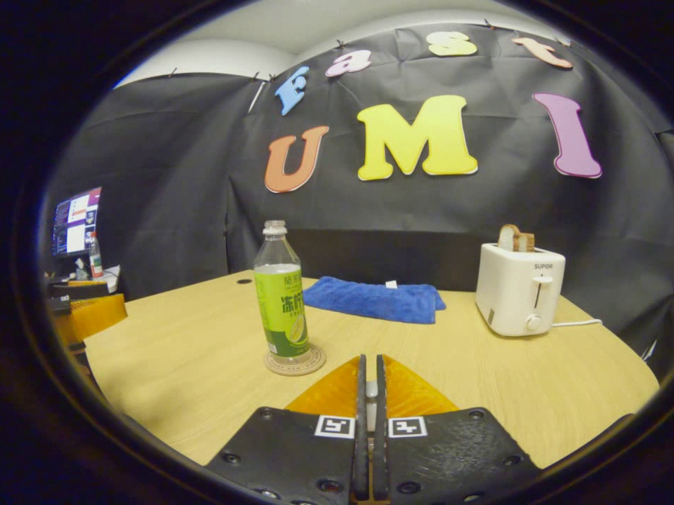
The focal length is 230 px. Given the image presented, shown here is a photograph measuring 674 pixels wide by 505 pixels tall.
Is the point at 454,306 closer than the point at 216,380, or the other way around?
the point at 216,380

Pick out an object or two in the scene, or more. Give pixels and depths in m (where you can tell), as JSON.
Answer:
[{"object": "round coaster", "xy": [313, 363], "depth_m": 0.274}, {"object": "blue cloth", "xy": [373, 298], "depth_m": 0.520}, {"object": "white toaster", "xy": [520, 289], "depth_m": 0.278}, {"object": "water bottle", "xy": [282, 301]}, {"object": "teapot lid", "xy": [371, 391]}]

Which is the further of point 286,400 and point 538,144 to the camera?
point 538,144

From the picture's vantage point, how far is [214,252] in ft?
3.535

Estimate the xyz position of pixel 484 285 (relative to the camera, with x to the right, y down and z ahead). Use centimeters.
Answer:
(31.2, 7.5, 41.7)

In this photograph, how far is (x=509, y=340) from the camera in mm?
276

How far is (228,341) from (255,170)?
97.0cm

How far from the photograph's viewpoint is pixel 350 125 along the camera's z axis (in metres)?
0.733

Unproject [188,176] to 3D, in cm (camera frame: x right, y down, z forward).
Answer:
(-79.4, -47.0, 96.6)

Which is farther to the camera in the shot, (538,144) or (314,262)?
(314,262)

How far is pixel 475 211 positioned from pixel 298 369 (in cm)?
56.8

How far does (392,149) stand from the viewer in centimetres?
64.7

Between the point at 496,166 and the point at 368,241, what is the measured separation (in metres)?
0.459

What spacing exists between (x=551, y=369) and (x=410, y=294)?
1.307 feet

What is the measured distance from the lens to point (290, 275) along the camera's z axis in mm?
254

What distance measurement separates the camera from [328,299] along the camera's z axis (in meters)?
0.540

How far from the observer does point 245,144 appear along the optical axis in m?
1.122

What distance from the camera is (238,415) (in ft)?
0.527
